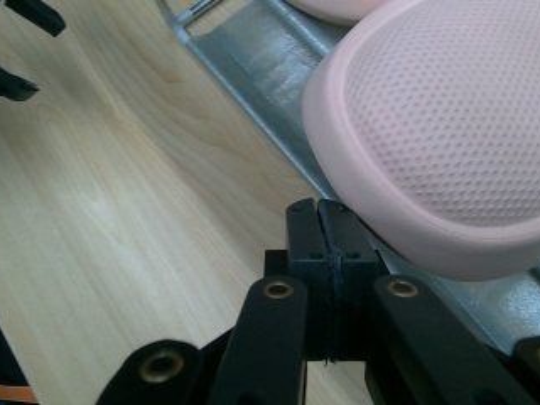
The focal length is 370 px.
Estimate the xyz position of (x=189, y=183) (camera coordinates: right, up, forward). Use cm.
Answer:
(-7.3, 1.8, 33.8)

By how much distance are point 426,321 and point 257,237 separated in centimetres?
25.8

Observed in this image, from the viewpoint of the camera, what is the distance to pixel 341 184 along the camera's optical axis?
11.2 cm

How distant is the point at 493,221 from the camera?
9.9 cm

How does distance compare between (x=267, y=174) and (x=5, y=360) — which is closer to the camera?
(x=267, y=174)

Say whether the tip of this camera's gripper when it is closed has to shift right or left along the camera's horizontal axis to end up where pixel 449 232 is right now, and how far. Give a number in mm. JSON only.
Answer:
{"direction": "right", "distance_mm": 33}

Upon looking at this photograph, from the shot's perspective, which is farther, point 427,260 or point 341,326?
point 427,260

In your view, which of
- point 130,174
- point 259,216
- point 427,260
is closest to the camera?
point 427,260

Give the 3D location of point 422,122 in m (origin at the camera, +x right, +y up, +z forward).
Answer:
(0.044, 0.023, 0.103)

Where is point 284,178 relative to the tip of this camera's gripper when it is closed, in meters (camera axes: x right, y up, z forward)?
(-0.001, 0.028, 0.216)

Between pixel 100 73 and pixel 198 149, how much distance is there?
139mm

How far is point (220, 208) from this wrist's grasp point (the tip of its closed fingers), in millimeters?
224

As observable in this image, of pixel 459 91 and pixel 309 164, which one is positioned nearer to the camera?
pixel 459 91

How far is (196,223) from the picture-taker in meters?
0.328

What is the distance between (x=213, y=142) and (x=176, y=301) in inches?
5.72

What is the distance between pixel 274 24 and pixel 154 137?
0.540 feet

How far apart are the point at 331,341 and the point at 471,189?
0.183 ft

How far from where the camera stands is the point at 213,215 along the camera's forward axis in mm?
327

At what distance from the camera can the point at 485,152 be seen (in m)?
0.099

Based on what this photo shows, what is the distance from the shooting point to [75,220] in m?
0.343

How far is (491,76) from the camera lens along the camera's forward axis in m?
0.112

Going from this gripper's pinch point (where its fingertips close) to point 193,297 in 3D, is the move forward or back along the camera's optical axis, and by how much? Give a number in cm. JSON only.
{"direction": "forward", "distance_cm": 20.0}

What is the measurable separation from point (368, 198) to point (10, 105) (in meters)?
0.418

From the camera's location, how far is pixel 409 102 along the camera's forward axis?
0.106 meters

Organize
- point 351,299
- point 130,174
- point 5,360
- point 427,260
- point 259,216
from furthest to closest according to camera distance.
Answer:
point 5,360, point 130,174, point 259,216, point 427,260, point 351,299

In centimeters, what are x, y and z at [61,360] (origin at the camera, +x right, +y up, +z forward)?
(-17.4, -13.2, 31.3)

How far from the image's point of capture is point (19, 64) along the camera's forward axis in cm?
39.6
